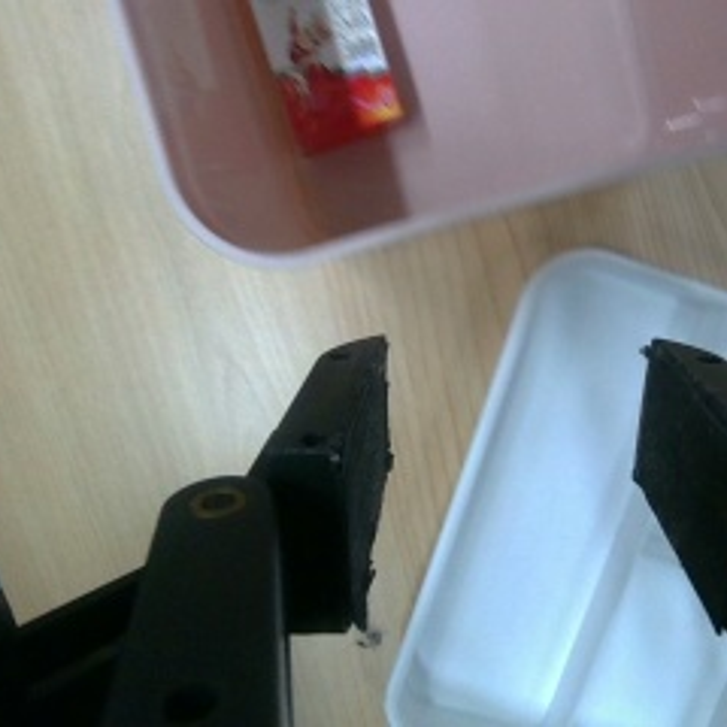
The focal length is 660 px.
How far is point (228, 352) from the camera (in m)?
0.275
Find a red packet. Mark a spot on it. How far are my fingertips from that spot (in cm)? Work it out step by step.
Where the fingertips would meet: pixel (502, 401), depth ≈ 11.2 cm
Red packet: pixel (328, 68), depth ≈ 23.4 cm
Forward = object depth − fingertip depth = 23.4 − 11.2 = 12.2 cm
Right of the fingertips ≈ -5.2 cm
Down from the fingertips ≈ -11.2 cm
Distance = √(forward² + right² + down²) = √(12.2² + (-5.2)² + (-11.2)²) = 17.4 cm
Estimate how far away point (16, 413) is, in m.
0.274
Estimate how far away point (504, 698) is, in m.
0.302
